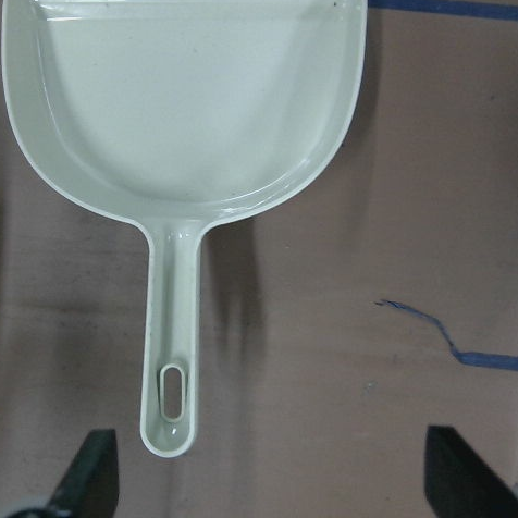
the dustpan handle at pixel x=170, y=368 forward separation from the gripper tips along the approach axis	131 mm
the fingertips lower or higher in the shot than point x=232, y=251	lower
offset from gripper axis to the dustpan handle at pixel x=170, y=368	left: 48 mm, down: 22 mm
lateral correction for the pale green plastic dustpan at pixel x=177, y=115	left
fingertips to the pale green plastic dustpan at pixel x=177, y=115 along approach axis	206 mm
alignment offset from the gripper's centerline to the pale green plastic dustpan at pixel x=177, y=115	left: 50 mm, up: 133 mm
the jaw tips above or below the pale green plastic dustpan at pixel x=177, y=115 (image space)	below
